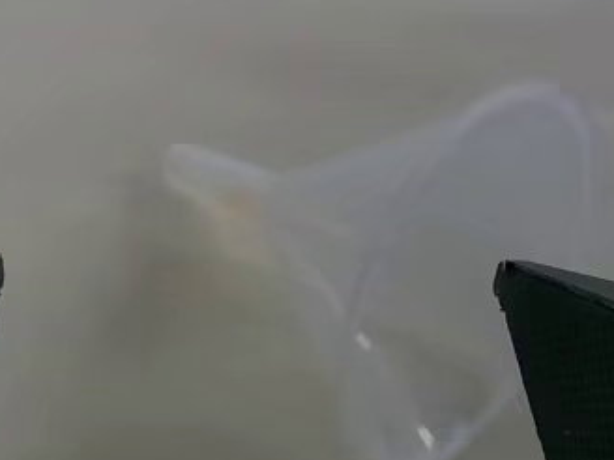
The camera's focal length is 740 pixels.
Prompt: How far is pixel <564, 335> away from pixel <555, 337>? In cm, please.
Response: 0.2 centimeters

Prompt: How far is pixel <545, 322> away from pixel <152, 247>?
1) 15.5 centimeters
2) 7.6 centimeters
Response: 2) 7.6 centimeters

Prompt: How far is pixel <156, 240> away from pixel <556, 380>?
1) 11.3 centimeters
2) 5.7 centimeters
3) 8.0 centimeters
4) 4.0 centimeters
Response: 3) 8.0 centimeters

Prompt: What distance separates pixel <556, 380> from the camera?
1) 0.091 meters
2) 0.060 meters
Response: 1) 0.091 meters

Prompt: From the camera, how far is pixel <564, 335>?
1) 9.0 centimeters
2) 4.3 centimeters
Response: 1) 9.0 centimeters

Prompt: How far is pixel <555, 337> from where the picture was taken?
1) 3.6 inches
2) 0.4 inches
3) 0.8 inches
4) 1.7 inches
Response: 1) 3.6 inches

